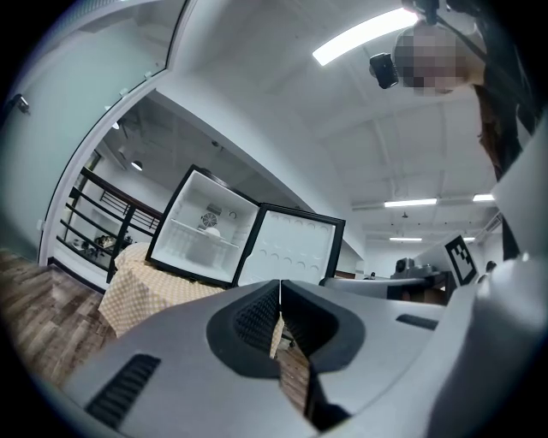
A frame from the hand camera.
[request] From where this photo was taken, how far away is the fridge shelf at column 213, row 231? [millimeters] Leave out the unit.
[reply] 598
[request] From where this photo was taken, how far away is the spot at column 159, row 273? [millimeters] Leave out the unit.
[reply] 390
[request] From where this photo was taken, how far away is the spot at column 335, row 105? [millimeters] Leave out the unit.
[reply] 1767
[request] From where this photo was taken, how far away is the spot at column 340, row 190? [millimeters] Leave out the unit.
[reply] 3402
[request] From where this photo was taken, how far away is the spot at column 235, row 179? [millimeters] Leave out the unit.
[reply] 3453
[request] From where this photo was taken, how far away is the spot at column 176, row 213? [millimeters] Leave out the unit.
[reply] 567
